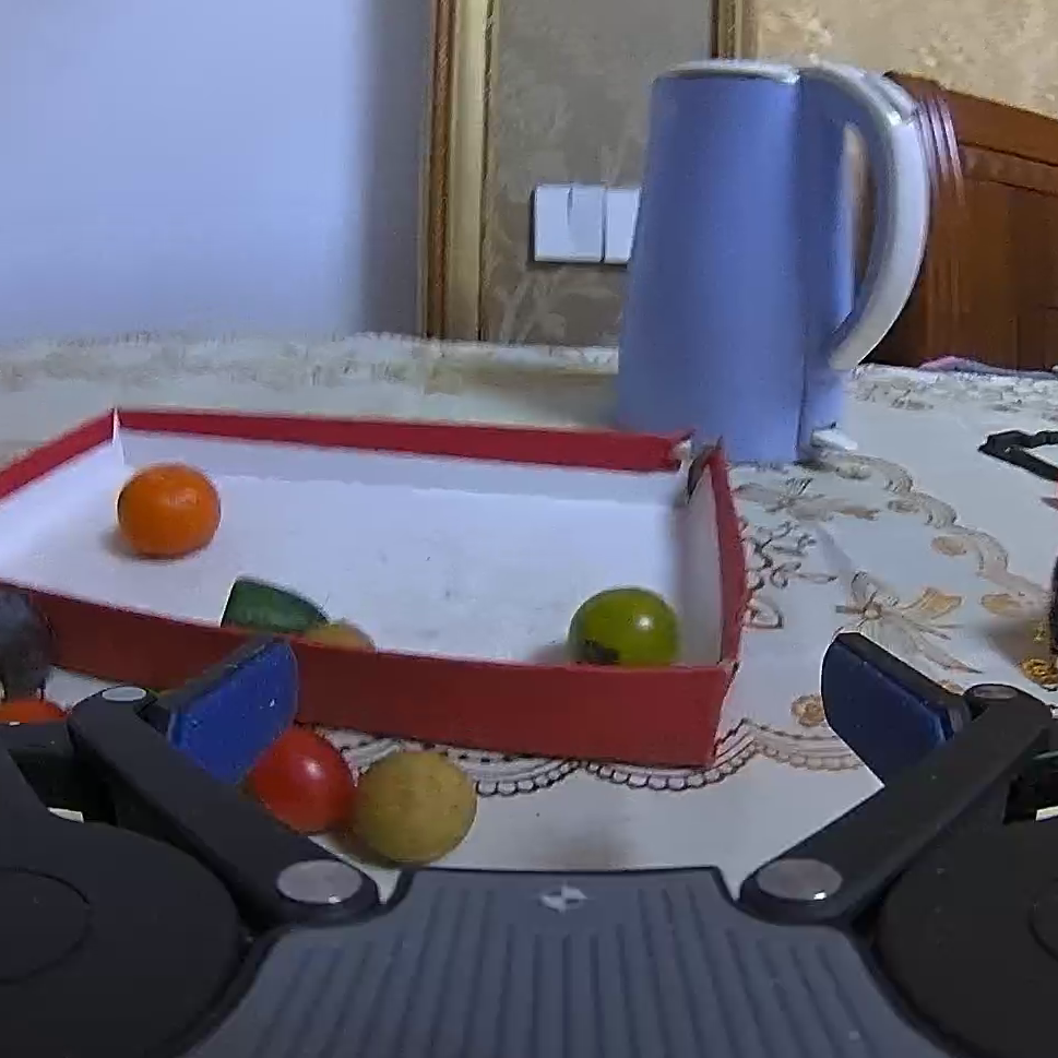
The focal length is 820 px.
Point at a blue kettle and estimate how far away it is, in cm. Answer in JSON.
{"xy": [757, 265], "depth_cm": 43.8}
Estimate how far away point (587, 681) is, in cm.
20.7
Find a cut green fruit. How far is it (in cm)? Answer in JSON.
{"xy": [271, 604], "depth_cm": 24.5}
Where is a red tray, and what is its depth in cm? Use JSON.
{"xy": [462, 702], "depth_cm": 21.3}
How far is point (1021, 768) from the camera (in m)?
0.073
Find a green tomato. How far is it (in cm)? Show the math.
Position in the image: (622, 626)
Edge pixels: (571, 623), (678, 629)
Apparent size = √((678 − 571)² + (629 − 623)²) = 107 px
True size ≈ 3.3 cm
Distance from the camera = focal length × true size ÷ apparent size = 820 × 3.3 ÷ 107 = 25.3 cm
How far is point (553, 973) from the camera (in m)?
0.047
